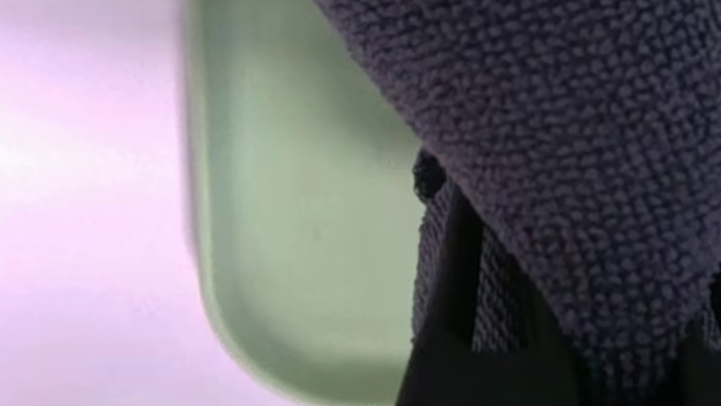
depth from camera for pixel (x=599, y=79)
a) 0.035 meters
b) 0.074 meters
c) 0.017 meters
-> b
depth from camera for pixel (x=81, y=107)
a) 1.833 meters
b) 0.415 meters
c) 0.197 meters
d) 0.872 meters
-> c
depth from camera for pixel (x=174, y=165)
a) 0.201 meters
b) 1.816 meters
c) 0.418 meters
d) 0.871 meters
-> a
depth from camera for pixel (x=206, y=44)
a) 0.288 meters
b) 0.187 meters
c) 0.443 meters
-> b
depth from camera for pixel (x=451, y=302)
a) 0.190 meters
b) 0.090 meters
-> b
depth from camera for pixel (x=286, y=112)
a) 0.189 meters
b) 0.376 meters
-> a
